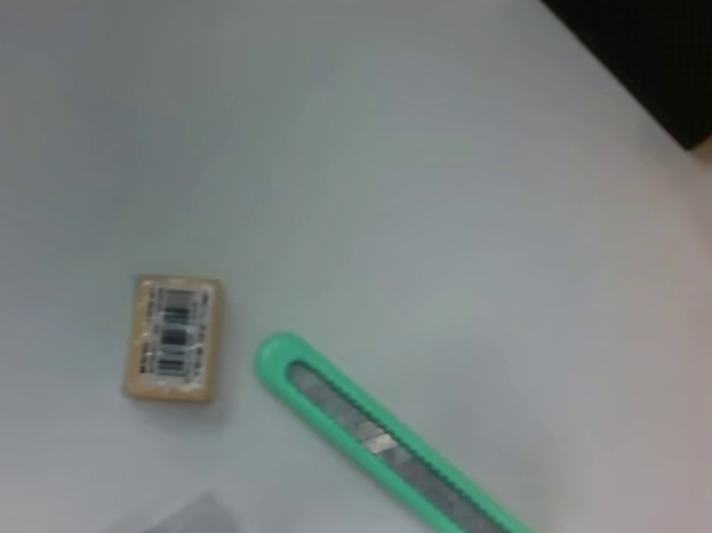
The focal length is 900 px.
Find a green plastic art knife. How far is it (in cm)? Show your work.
Pixel: (345, 414)
Edges: (416, 511), (453, 466)
Span in pixels = √((453 - 416)² + (511 - 466)²) = 58 px
Real span ≈ 1.5 cm
Depth = focal length × real span / span in pixels = 900 × 1.5 / 58 = 23.3 cm
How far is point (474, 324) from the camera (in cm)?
24.4
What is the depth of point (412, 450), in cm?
23.0
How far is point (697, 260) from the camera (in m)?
0.25
